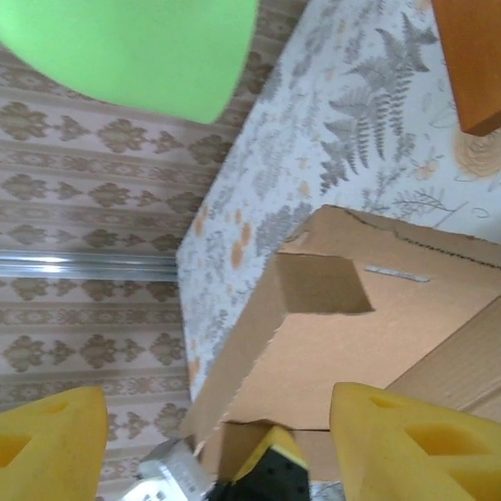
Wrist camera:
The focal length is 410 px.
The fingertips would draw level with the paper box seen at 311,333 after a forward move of 121 mm.
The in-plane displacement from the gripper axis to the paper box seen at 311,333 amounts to 55 mm right and 70 mm down.
